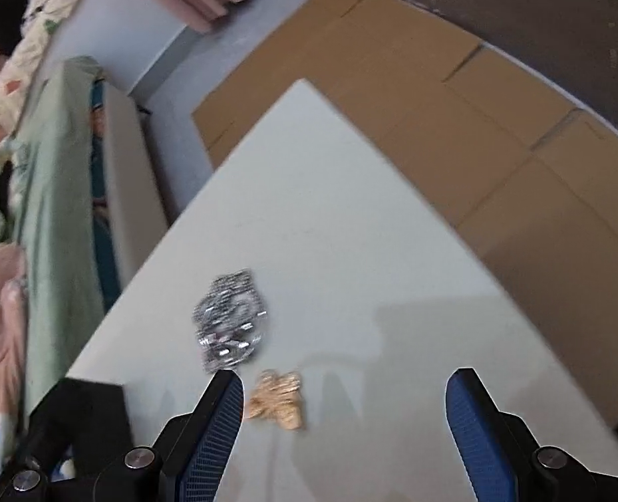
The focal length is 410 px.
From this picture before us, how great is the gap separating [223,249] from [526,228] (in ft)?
1.615

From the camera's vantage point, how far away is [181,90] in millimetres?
1435

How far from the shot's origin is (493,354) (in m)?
0.151

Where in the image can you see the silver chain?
[232, 320]

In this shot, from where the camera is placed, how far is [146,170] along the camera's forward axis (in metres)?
1.105

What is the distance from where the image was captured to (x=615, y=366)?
43.1 cm

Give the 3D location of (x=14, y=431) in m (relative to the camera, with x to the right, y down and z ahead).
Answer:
(-0.441, 0.253, 0.444)

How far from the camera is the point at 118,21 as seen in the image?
1.303m

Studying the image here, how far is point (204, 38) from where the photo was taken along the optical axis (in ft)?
4.923

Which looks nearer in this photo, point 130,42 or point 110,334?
point 110,334

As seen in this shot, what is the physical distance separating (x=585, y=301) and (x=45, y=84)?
1764 mm

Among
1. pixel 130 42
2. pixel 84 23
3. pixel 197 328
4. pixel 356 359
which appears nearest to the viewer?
pixel 356 359

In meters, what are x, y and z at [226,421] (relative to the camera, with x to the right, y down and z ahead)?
(-0.022, 0.044, 0.100)

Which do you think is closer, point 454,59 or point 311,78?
point 454,59

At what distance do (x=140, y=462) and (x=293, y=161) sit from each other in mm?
211

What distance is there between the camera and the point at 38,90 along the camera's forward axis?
1306 millimetres

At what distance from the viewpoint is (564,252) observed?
523 millimetres

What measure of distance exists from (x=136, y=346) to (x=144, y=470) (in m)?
0.265
